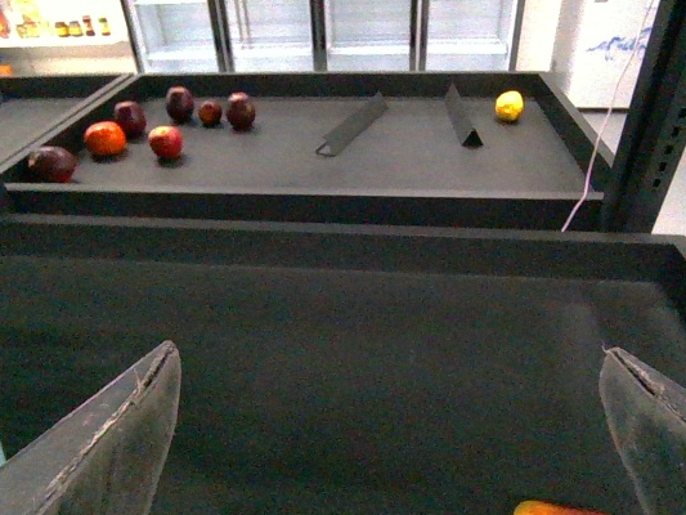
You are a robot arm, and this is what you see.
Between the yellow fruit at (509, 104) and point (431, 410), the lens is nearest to point (431, 410).
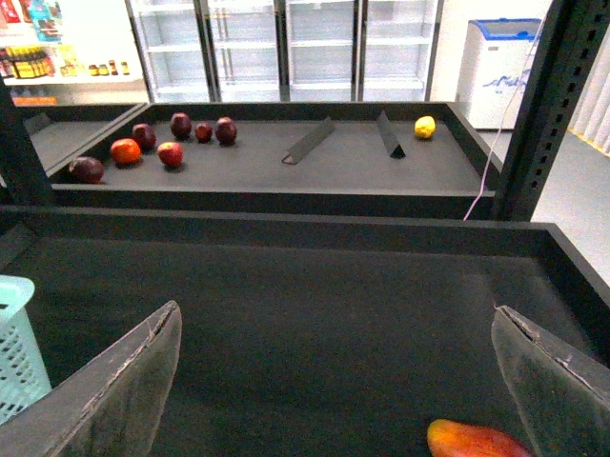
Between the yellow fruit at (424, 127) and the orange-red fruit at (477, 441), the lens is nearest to the orange-red fruit.
